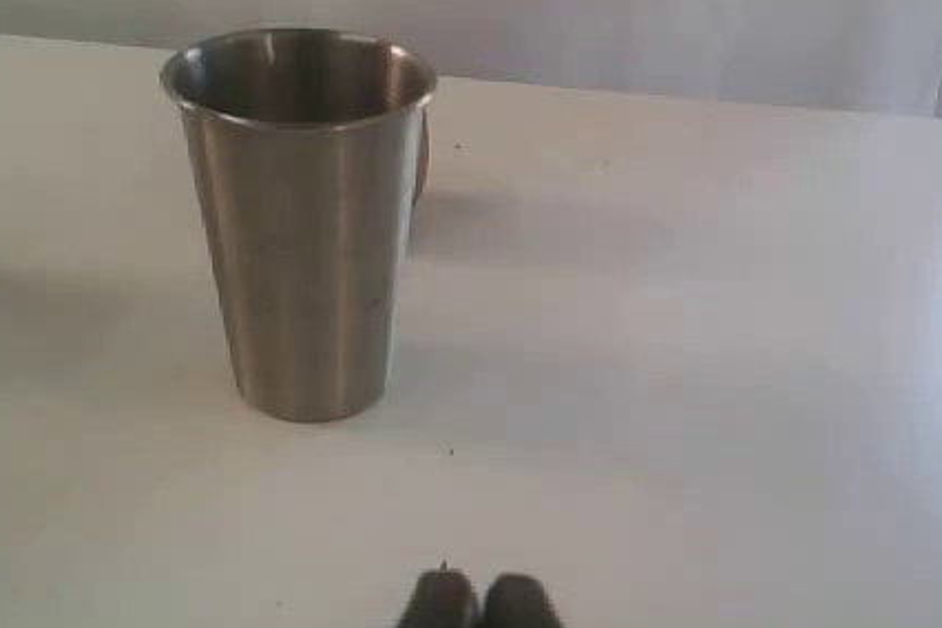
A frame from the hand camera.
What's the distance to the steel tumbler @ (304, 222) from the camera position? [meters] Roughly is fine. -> 0.34 m
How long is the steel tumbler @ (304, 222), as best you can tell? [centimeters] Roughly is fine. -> 14 cm
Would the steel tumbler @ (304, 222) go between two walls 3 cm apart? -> no
